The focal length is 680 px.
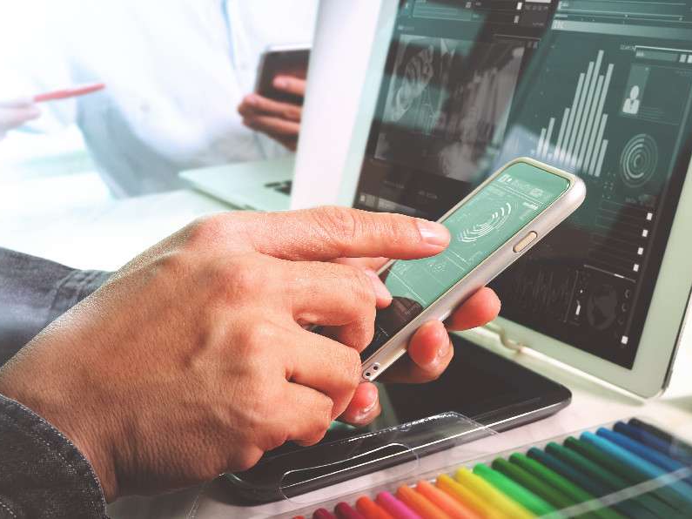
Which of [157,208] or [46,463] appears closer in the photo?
[46,463]

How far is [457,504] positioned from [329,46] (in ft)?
1.74

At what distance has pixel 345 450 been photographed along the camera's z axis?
1.23 ft

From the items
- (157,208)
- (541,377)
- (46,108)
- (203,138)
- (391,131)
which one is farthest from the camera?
(203,138)

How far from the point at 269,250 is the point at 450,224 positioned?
0.44ft

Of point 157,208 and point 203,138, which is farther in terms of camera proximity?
point 203,138

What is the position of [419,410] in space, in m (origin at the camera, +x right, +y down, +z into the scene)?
(0.04, 0.09, 0.42)

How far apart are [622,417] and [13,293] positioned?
17.7 inches

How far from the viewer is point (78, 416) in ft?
0.97

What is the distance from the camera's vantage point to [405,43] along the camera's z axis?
0.60 meters

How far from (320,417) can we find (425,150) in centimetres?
31

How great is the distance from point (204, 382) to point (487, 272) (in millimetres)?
165

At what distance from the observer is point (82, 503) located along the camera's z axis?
0.29m

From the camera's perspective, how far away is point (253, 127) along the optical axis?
1.22m

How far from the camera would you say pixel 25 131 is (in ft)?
3.31

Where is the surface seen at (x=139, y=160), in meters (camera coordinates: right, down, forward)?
(-0.35, -0.17, 1.15)

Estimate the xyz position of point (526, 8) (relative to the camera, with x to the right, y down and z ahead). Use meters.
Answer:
(0.13, -0.18, 0.51)

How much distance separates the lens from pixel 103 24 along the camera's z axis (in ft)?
3.83

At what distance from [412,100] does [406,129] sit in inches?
1.0

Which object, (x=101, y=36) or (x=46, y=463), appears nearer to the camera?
(x=46, y=463)

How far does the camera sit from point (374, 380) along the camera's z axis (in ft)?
1.47

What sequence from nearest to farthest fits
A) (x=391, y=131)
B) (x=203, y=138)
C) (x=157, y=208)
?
(x=391, y=131) → (x=157, y=208) → (x=203, y=138)

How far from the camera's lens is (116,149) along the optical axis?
1108 mm
